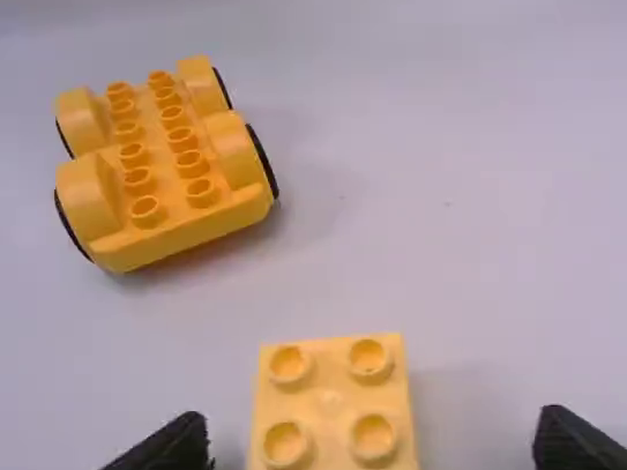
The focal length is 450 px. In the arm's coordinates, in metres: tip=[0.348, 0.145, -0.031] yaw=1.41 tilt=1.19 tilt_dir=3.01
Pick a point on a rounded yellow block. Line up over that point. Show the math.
Rounded yellow block: pixel (81, 119)
Going straight down, the gripper lands at: (374, 434)
Gap right in the picture ≈ -0.099 m
Gap up in the picture ≈ 0.103 m
Picture right, in the arm's axes = (cos(yaw), sin(yaw)) = (cos(1.41), sin(1.41)) = (0.160, 0.987)
Picture up, in the arm's axes = (-sin(yaw), cos(yaw)) = (-0.987, 0.160)
Move = gap right × picture right + gap up × picture up = -0.099 × (0.160, 0.987) + 0.103 × (-0.987, 0.160) = (-0.118, -0.081) m
New position = tip + move = (0.348, 0.145) + (-0.118, -0.081) = (0.230, 0.064) m
Distance to move = √((-0.118)² + (-0.081)²) = 0.143 m
Lined up already (within 0.02 m)? 0.143 ≥ 0.02, so no
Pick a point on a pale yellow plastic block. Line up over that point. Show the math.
Pale yellow plastic block: pixel (331, 465)
Going straight down, the gripper lands at: (374, 434)
Gap right in the picture ≈ -0.007 m
Gap up in the picture ≈ -0.010 m
Picture right, in the arm's axes = (cos(yaw), sin(yaw)) = (cos(1.41), sin(1.41)) = (0.160, 0.987)
Picture up, in the arm's axes = (-sin(yaw), cos(yaw)) = (-0.987, 0.160)
Move = gap right × picture right + gap up × picture up = -0.007 × (0.160, 0.987) + (-0.010) × (-0.987, 0.160) = (0.009, -0.009) m
New position = tip + move = (0.348, 0.145) + (0.009, -0.009) = (0.357, 0.136) m
Distance to move = √(0.009² + (-0.009)²) = 0.013 m
Lined up already (within 0.02 m)? 0.013 < 0.02, so yes
